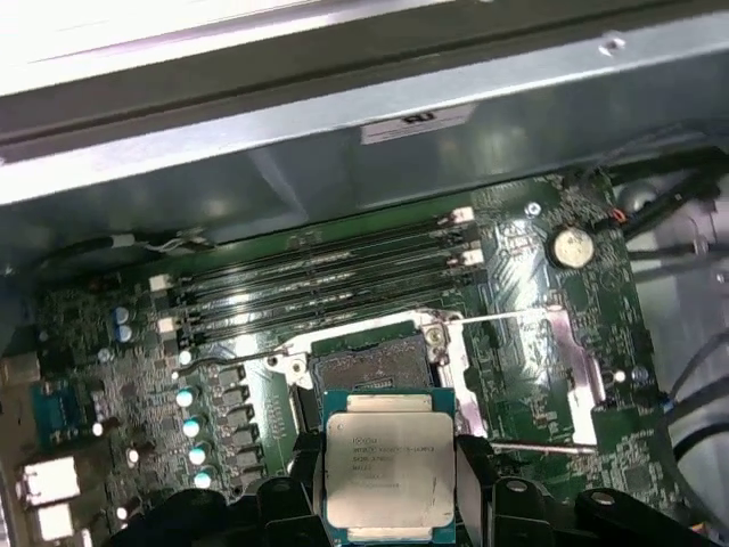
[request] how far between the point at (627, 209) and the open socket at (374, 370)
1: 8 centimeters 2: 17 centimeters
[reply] 2
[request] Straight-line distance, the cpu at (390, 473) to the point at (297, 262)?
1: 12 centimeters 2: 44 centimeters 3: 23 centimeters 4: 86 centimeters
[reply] 1
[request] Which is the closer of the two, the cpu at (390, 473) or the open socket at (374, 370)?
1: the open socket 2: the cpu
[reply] 2
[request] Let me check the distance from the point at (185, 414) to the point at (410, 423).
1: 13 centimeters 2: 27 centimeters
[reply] 1
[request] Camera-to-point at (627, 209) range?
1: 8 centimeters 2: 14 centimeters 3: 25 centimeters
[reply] 3
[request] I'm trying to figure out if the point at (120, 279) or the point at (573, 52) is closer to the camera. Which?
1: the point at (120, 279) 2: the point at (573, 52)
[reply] 2
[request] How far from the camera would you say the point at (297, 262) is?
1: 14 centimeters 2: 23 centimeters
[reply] 2
